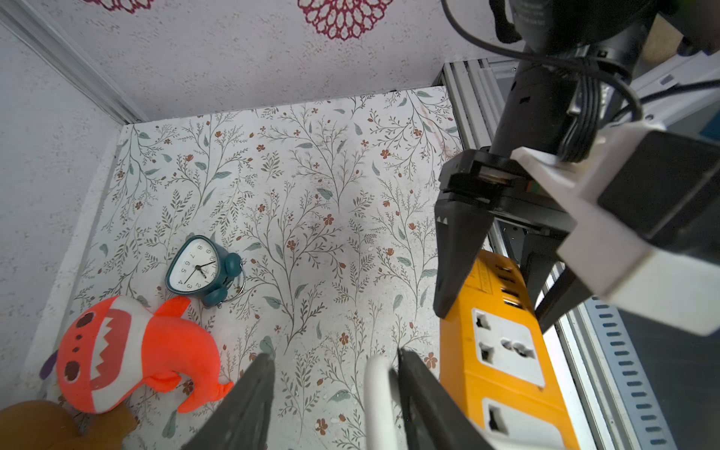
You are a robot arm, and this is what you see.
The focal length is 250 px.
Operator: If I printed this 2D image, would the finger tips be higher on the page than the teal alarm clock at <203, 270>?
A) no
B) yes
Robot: A)
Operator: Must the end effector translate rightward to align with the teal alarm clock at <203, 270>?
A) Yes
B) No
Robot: B)
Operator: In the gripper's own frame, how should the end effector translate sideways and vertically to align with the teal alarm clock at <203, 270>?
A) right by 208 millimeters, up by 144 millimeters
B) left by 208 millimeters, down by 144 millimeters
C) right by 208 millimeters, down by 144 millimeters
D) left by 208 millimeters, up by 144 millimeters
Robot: B)
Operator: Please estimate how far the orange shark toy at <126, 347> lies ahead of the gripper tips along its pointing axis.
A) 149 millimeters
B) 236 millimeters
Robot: A)
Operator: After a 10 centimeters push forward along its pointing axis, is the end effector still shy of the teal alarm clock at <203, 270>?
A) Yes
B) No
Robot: A)
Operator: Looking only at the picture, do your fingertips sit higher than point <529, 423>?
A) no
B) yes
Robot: B)
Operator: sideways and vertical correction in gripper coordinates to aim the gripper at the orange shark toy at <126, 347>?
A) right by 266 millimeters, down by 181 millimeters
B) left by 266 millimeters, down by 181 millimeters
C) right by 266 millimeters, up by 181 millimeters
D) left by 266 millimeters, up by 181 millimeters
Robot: B)
